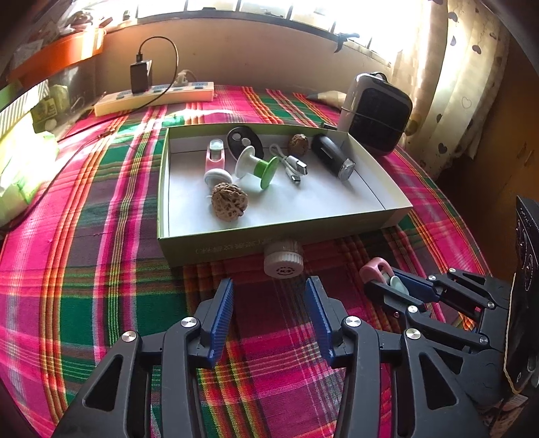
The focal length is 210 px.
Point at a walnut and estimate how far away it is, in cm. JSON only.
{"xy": [229, 199], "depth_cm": 14.5}
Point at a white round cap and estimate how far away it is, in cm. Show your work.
Pixel: (281, 263)
Endpoints: (263, 264), (303, 264)
Size in pixels = 303 - 263 = 40 px
Real size ≈ 2.5 cm
Depth = focal length * real size / size in pixels = 210 * 2.5 / 40 = 13.1 cm
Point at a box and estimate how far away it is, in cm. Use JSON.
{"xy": [322, 207], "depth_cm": 20.1}
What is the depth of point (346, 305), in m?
0.14
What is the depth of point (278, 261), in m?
0.13
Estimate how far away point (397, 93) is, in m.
0.23
